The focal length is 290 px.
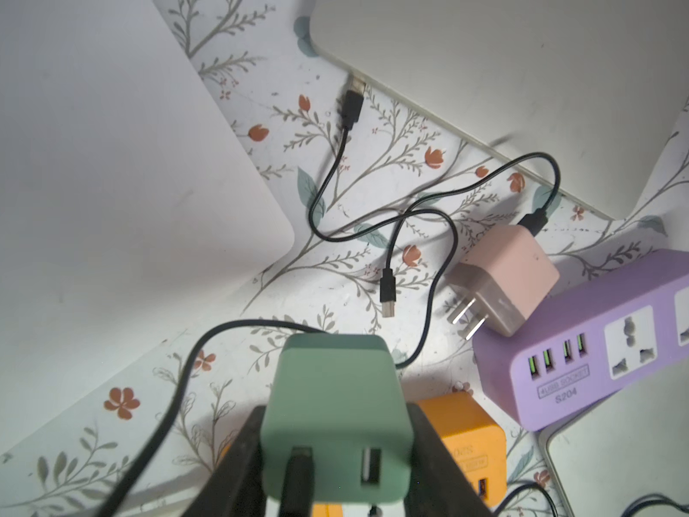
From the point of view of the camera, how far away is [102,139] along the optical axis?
0.12 meters

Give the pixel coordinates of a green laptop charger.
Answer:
[335, 380]

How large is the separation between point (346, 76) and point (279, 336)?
129 millimetres

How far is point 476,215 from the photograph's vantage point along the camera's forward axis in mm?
166

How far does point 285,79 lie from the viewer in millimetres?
137

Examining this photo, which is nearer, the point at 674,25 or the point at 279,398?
the point at 279,398

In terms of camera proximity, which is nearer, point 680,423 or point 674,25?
point 674,25

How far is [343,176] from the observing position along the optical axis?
149 mm

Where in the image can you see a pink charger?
[504, 277]

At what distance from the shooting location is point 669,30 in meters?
0.16

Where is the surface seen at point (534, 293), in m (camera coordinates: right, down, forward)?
(0.101, 0.017, 0.154)

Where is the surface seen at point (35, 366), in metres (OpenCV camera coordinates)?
(-0.133, 0.044, 0.123)

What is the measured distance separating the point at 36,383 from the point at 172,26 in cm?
15.9

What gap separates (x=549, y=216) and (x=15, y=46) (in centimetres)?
26.2

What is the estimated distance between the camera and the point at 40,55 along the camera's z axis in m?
0.11

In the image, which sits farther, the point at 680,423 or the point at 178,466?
the point at 680,423

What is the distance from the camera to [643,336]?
0.543 ft

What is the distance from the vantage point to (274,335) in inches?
6.06

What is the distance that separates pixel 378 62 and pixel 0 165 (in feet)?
0.53
